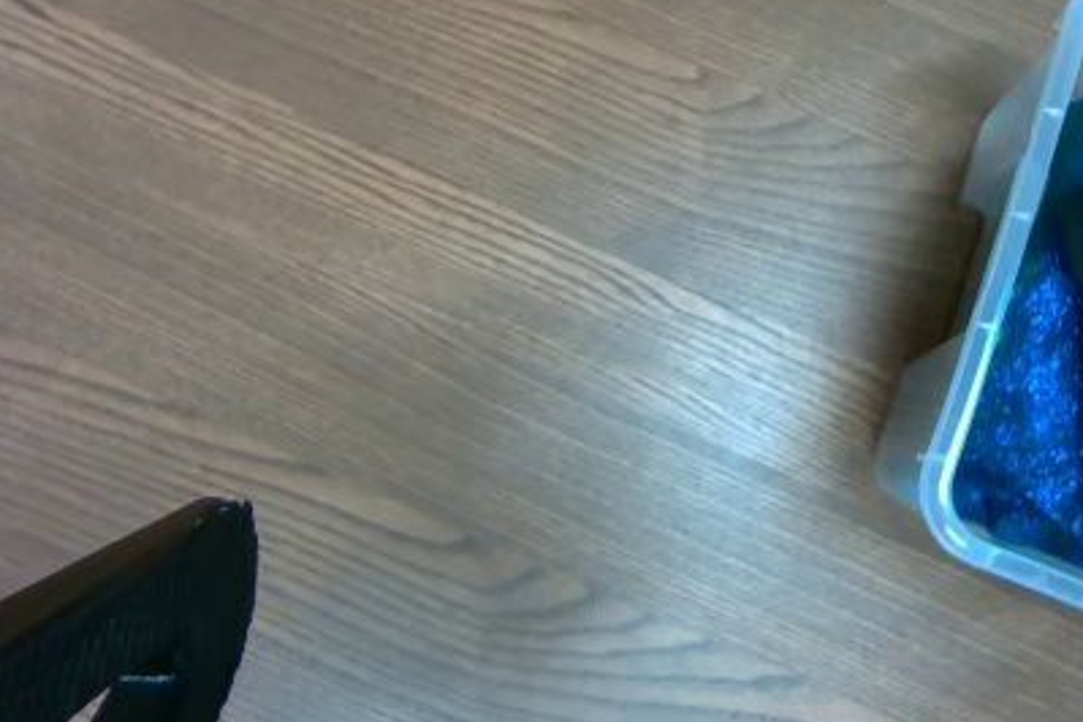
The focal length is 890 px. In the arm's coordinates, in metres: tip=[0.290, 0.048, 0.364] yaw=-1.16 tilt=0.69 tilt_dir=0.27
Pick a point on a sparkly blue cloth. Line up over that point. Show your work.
Sparkly blue cloth: at (1024, 479)
Where the gripper would land: (587, 469)
Gap right in the image ~ 0.176 m
Gap up in the image ~ 0.000 m
Image right, in the arm's axes = (cos(yaw), sin(yaw)) = (cos(-1.16), sin(-1.16)) = (0.399, -0.917)
Image up, in the arm's axes = (-sin(yaw), cos(yaw)) = (0.917, 0.399)
Move = gap right * image right + gap up * image up = 0.176 * (0.399, -0.917) + 0.000 * (0.917, 0.399) = (0.070, -0.161) m
Target = tip + move = (0.290, 0.048) + (0.070, -0.161) = (0.360, -0.113) m
Distance to move = sqrt(0.070**2 + (-0.161)**2) = 0.176 m
Lined up before moving (within 0.02 m)? 0.176 >= 0.02, so no
